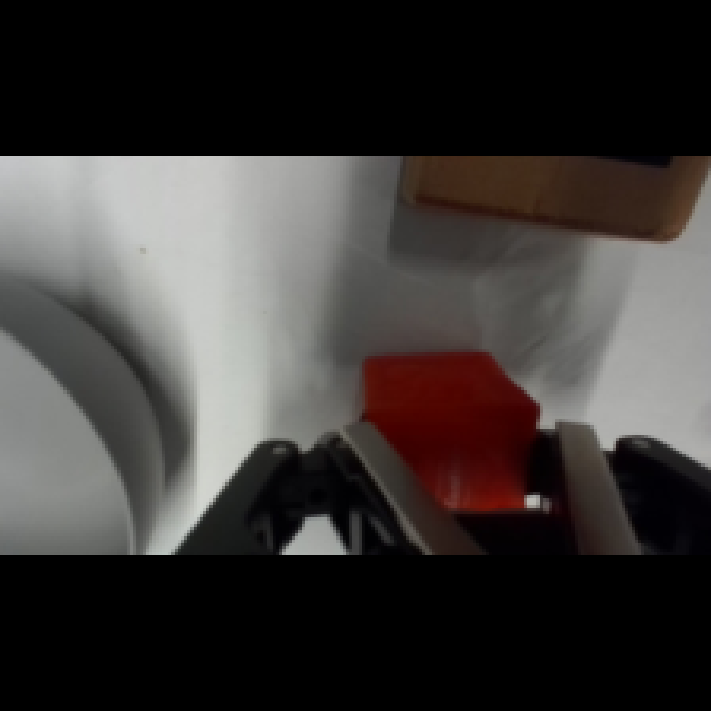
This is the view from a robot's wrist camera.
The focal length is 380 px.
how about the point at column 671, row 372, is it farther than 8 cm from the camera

yep

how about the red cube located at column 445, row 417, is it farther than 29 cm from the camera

nope

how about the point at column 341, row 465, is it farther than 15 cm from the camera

nope

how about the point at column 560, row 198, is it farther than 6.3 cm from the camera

yep

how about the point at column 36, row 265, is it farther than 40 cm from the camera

nope

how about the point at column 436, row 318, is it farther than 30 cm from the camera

nope

